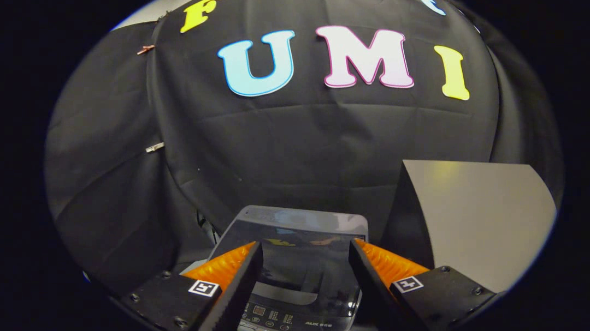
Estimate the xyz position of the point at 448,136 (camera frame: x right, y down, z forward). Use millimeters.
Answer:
(662, -156, 554)

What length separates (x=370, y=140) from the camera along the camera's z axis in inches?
25.24

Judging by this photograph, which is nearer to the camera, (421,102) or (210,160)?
(421,102)

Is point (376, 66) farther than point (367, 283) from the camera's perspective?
Yes

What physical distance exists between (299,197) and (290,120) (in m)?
0.396

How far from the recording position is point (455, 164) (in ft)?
0.638

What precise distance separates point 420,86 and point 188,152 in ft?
3.601

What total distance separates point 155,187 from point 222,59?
0.783 metres

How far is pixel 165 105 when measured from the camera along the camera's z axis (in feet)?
2.250

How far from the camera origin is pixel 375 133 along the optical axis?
24.51 inches

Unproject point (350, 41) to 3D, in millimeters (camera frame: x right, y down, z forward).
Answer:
(189, -524, 475)

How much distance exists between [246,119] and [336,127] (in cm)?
35.8

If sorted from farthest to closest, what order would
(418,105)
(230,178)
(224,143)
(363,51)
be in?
1. (230,178)
2. (224,143)
3. (418,105)
4. (363,51)

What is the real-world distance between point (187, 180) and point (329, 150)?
75.5 cm

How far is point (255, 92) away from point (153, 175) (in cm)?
70.2

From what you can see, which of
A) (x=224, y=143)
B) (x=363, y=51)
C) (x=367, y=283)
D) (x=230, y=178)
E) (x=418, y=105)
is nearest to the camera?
(x=367, y=283)

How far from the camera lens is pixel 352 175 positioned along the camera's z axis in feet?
2.359

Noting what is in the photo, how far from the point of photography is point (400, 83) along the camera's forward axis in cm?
51.6

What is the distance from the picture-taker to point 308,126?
0.661 m

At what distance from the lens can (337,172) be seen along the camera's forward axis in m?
0.725

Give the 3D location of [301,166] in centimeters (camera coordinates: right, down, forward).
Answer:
(2.6, 0.5, 74.3)

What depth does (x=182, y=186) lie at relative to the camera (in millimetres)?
836

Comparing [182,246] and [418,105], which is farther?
[182,246]
